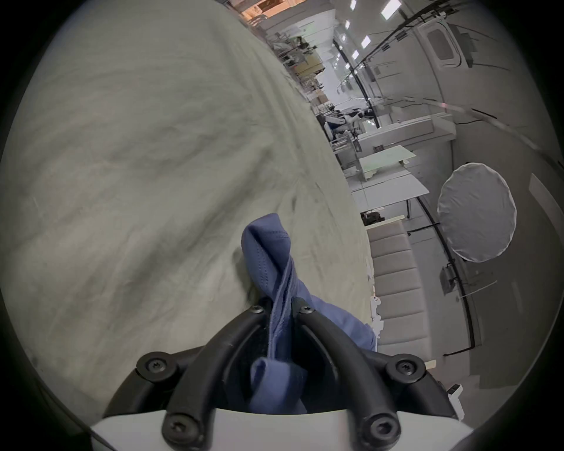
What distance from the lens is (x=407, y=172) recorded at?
2.98 meters

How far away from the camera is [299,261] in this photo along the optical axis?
7.53 inches

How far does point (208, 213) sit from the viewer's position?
100 millimetres

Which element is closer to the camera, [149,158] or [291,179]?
[149,158]

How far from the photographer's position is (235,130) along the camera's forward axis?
0.15 m

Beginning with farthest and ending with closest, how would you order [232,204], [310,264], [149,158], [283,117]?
[283,117], [310,264], [232,204], [149,158]

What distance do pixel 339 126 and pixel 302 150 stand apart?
413.1 centimetres

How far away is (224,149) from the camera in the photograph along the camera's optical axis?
0.13 metres

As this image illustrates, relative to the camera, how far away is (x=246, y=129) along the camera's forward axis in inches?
6.46

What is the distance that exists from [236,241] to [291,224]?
0.315 ft

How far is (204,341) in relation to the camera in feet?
0.23

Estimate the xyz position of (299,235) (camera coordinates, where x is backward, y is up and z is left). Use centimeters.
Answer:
(-20.6, -1.2, -2.1)

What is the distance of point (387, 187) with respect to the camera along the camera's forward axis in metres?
2.98

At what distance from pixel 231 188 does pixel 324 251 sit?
0.658 feet

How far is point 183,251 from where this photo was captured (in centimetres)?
8.0

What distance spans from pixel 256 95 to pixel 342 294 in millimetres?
404

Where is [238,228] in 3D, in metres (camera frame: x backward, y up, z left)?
(-0.120, -0.002, 0.032)

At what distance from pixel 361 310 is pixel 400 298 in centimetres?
60.9

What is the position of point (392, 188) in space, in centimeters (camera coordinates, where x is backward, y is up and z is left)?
(-285.4, 76.6, -223.2)

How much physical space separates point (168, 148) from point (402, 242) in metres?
1.41

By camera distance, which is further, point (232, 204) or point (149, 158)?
point (232, 204)

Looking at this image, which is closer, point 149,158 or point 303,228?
point 149,158

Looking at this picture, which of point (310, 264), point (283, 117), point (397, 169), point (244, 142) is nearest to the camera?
point (244, 142)
